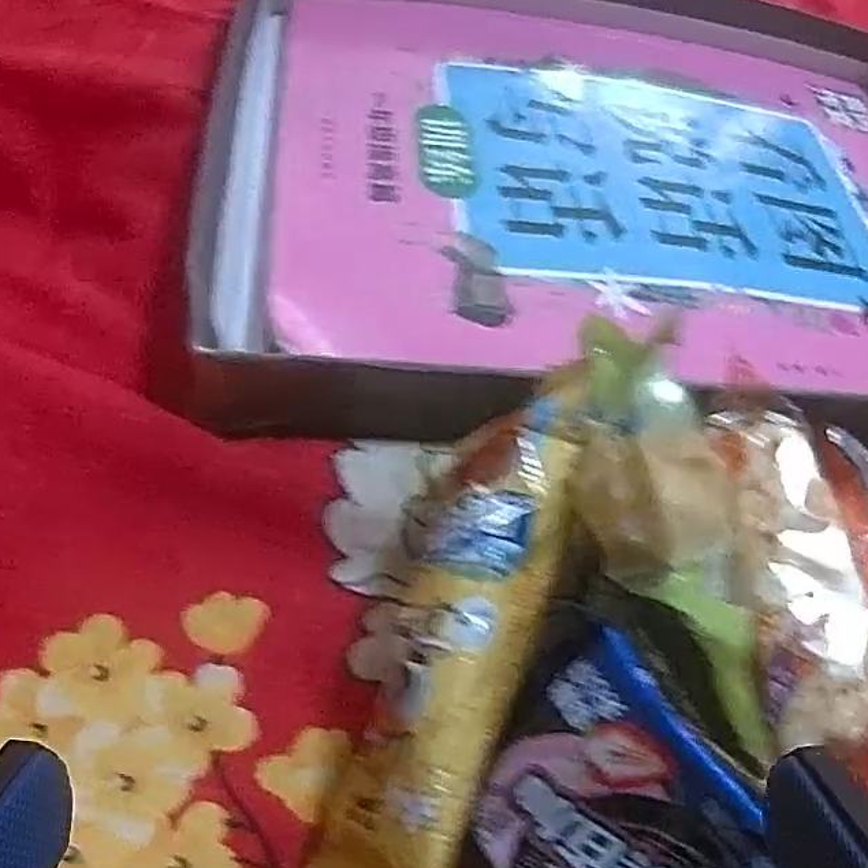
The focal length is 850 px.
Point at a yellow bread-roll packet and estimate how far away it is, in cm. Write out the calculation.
Location: (498, 514)
Edges: (401, 628), (525, 666)
Span in pixels = sqrt((525 - 401)**2 + (666 - 628)**2) = 130 px
Real span ~ 2.4 cm
Distance from the camera = focal length * real span / span in pixels = 850 * 2.4 / 130 = 15.7 cm
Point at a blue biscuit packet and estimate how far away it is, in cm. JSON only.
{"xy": [619, 835], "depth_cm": 14.0}
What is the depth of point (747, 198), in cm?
27.9
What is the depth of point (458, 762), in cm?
14.3
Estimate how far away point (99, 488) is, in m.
0.183
